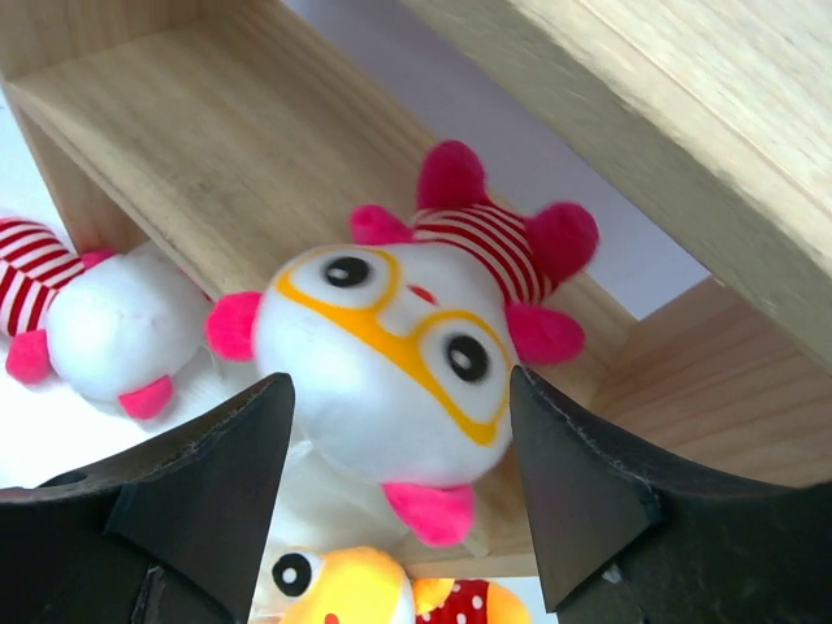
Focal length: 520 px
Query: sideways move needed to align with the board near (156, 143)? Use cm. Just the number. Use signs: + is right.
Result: -15
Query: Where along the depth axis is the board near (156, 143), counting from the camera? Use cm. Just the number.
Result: 30
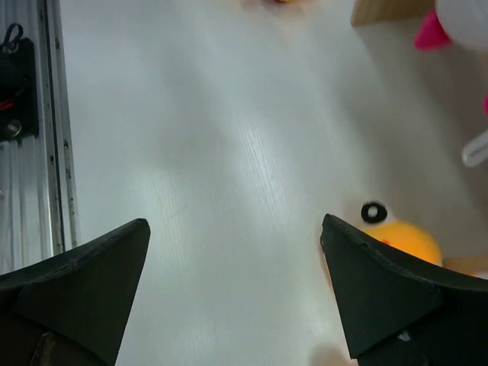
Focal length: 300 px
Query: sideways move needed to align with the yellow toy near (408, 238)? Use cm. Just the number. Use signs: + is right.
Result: +18
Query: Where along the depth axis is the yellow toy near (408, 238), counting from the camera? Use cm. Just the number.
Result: 32
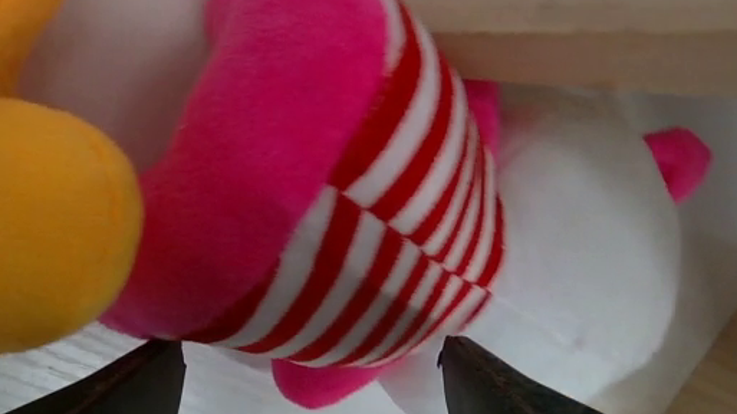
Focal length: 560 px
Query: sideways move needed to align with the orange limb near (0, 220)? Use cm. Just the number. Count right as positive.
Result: -4
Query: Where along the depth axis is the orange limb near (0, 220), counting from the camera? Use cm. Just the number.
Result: 8
